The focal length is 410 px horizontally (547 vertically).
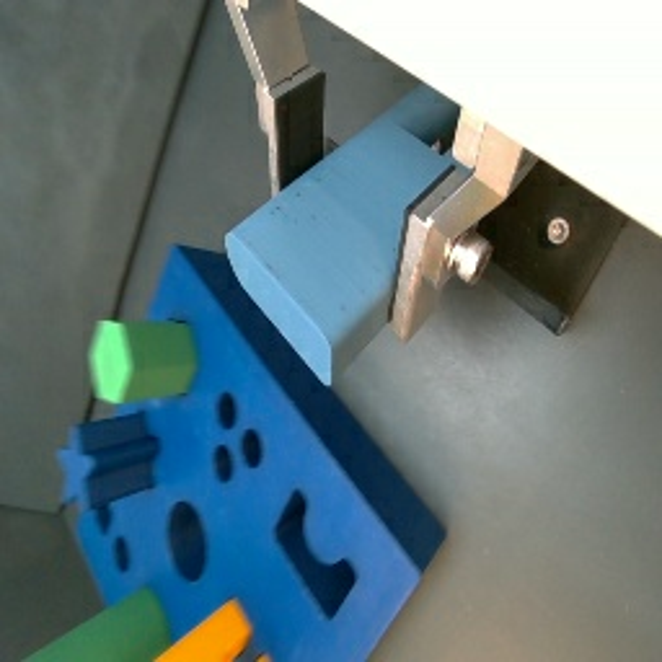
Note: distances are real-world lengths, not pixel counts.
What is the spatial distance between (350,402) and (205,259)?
0.134 m

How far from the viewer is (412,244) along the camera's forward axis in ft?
0.372

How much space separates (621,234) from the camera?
19.4 centimetres

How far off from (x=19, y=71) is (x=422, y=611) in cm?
42.7

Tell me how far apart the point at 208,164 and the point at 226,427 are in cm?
17.5

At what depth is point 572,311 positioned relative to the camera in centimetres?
19.9

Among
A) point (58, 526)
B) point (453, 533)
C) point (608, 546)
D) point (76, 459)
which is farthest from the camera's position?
point (58, 526)

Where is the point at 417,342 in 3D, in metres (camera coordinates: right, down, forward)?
(0.058, 0.004, 0.248)

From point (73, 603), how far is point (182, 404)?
0.268m

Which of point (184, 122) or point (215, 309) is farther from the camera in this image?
point (184, 122)

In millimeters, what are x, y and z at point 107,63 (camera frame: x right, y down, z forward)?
(-180, -169, 334)

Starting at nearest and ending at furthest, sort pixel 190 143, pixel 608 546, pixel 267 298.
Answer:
1. pixel 267 298
2. pixel 608 546
3. pixel 190 143

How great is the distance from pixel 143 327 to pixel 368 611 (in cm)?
18.2

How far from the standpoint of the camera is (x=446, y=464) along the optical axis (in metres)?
0.240

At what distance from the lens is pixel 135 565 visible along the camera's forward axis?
317 millimetres

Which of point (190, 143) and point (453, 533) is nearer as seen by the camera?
point (453, 533)

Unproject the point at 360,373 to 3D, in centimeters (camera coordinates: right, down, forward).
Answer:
(2.5, 2.0, 26.8)

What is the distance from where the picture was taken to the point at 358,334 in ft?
0.424

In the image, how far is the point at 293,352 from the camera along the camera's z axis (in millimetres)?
283

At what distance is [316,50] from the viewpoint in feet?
0.935

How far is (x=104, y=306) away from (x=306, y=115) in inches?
13.08

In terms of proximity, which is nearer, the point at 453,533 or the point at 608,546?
the point at 608,546

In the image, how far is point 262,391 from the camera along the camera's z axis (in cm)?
24.8
